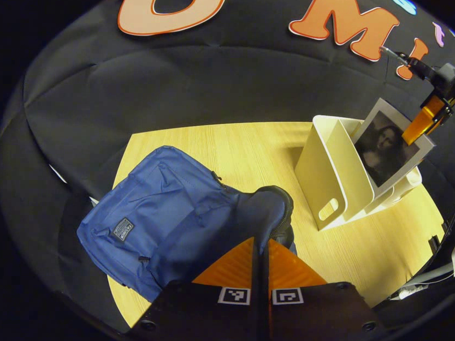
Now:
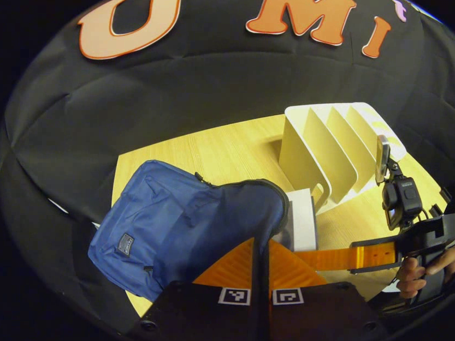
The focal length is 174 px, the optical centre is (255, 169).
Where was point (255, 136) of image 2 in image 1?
[275, 139]
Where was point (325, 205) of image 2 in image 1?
[335, 221]
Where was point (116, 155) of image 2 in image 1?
[129, 134]
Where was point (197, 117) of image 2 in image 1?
[221, 110]
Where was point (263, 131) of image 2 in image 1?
[283, 135]
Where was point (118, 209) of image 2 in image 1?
[121, 190]
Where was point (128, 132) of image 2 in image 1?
[146, 114]
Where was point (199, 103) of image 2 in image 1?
[226, 96]
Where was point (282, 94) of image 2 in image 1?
[310, 101]
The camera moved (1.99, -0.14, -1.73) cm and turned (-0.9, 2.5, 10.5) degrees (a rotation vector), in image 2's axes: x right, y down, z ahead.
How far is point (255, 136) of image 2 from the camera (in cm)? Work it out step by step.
In image 1: (275, 139)
Lens distortion: too large to triangulate
Estimated depth ≈ 60.0 cm
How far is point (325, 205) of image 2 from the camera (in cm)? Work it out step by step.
In image 1: (335, 221)
Lens distortion: too large to triangulate
Estimated depth ≈ 43.1 cm
